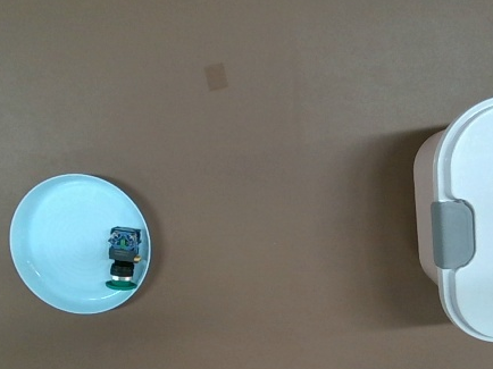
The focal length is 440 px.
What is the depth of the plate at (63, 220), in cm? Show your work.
True span ≈ 18.6 cm
Edge pixels: (10, 244), (150, 244)
Span in the image = 150 - 10 = 140 px
Distance = focal length × true span / span in the image = 440 × 18.6 / 140 = 58.5 cm
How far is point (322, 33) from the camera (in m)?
0.522
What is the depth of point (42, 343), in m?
0.618
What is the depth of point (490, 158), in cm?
39.5
